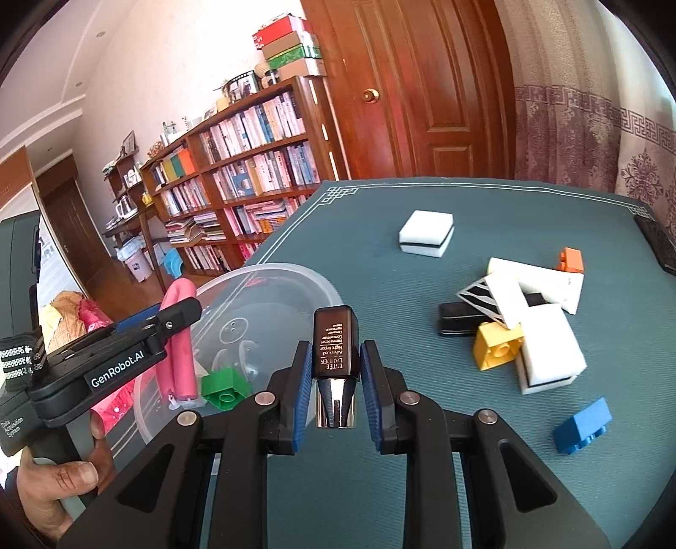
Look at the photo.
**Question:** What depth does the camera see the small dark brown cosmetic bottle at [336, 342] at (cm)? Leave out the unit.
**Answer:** 11.4

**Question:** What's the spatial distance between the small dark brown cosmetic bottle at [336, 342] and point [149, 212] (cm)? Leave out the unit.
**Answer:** 229.7

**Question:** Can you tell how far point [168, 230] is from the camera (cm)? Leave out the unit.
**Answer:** 180.6

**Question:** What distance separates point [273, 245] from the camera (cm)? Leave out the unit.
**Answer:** 39.7

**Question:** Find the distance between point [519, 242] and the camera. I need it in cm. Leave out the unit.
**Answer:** 25.0

